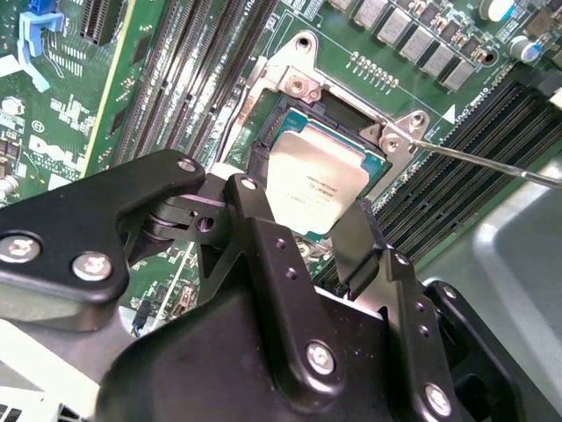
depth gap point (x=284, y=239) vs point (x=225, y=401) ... 3.4 centimeters
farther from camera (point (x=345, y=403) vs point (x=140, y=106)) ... point (x=140, y=106)
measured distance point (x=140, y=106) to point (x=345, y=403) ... 12.8 centimeters
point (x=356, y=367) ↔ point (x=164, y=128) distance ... 11.8 centimeters
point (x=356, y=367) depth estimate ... 7.4 centimeters
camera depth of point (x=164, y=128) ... 14.6 centimeters
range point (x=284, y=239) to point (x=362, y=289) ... 4.6 centimeters
